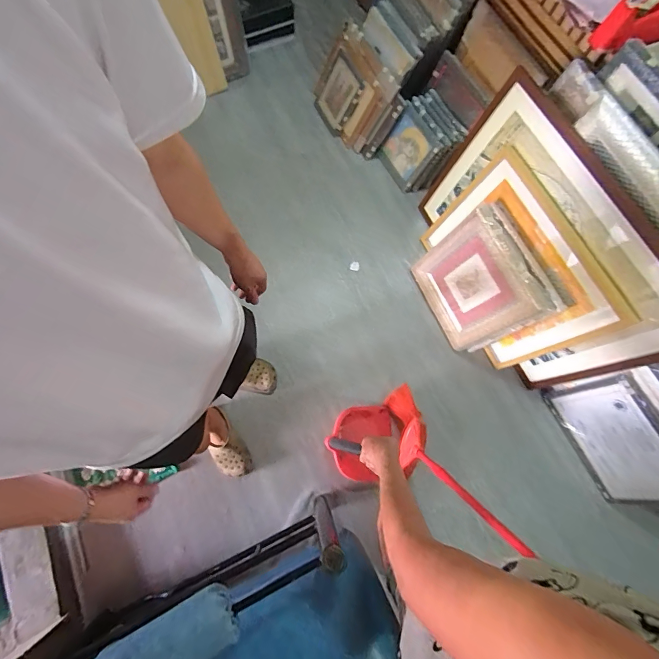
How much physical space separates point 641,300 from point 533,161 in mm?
445

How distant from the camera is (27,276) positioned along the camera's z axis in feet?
0.66

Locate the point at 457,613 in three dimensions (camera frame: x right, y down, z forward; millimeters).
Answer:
(112, 251, 372)

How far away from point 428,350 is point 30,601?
145.8cm

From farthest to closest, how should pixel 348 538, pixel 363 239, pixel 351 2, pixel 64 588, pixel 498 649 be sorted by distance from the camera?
pixel 351 2 → pixel 363 239 → pixel 64 588 → pixel 348 538 → pixel 498 649

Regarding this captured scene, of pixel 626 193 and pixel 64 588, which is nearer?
pixel 626 193

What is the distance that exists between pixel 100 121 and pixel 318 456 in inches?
48.17

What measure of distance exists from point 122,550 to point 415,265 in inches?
54.18

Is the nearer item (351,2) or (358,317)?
(358,317)

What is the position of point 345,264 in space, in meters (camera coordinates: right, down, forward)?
(0.058, -0.269, 1.524)

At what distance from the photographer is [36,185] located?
0.18 metres

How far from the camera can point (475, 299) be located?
4.259ft

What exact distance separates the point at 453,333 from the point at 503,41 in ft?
3.24

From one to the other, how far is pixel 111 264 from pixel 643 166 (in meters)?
1.10

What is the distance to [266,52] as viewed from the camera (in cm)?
167.8

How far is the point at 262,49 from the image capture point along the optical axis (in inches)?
65.90

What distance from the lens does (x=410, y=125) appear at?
142.3 centimetres

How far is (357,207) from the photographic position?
5.148ft

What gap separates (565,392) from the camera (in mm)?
1348

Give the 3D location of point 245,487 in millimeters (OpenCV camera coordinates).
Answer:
(-283, 515, 1288)

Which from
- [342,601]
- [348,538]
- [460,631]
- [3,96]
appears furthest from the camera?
[348,538]

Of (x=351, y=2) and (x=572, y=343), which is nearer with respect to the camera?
(x=572, y=343)

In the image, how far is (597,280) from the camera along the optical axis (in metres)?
1.05
